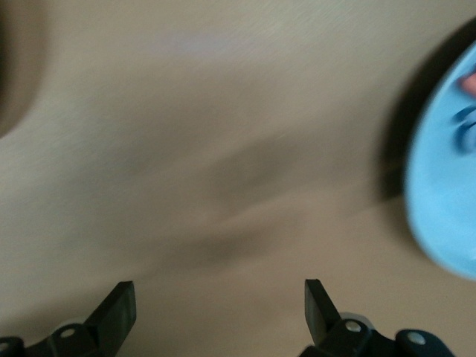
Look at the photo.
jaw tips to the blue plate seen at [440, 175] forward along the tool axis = 43 millimeters
